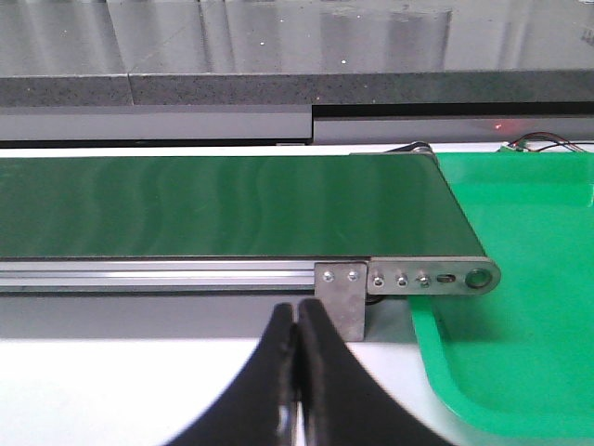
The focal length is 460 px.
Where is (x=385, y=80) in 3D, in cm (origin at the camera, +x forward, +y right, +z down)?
(53.7, 10.7, -15.4)

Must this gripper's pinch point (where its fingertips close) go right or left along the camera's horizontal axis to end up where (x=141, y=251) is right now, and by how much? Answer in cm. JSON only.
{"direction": "left", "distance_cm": 10.1}

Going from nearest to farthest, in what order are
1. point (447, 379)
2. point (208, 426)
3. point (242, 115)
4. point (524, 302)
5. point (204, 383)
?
point (208, 426) < point (447, 379) < point (204, 383) < point (524, 302) < point (242, 115)

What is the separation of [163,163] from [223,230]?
0.126m

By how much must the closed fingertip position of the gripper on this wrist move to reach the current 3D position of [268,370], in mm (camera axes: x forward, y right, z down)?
(-35, -7, -4)

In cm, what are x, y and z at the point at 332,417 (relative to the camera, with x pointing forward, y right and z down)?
(6.7, 0.6, 3.0)

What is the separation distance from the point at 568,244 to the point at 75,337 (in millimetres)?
405

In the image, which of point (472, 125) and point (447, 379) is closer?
point (447, 379)

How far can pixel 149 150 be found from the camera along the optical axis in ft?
1.953

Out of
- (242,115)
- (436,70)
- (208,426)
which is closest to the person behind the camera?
(208,426)

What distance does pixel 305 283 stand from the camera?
29.4 cm

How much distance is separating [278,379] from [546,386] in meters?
0.266

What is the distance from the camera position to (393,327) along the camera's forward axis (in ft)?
1.073

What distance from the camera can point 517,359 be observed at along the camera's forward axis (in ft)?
0.977

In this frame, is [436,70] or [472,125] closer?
[436,70]

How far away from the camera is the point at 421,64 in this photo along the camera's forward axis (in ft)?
1.840

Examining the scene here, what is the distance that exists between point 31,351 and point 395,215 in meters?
0.268

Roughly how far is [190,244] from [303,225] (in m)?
0.077

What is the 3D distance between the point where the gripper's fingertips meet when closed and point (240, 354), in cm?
20.7

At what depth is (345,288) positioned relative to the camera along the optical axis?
0.291 metres

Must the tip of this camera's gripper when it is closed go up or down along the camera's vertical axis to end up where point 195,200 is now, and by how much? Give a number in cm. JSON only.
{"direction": "up", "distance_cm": 4.1}

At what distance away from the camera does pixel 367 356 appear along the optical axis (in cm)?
30.7

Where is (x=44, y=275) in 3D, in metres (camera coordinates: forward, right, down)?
(0.292, -0.159, 0.040)

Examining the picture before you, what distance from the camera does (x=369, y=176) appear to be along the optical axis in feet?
1.236

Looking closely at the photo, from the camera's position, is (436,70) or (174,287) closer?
(174,287)

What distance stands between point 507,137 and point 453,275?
378 millimetres

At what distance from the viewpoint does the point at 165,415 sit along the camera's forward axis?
0.271 m
